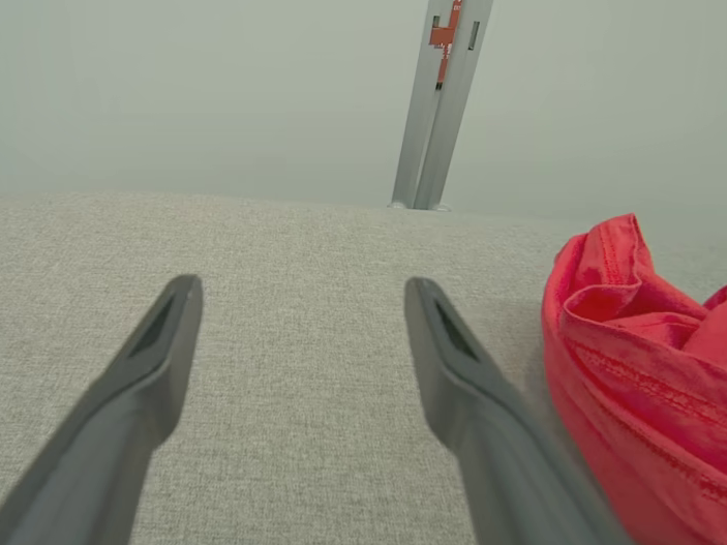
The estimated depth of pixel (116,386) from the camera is 7.2cm.
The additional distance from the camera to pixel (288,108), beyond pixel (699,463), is 49.2cm.
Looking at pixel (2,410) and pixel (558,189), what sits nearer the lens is pixel (2,410).
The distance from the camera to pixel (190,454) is 21.0cm.
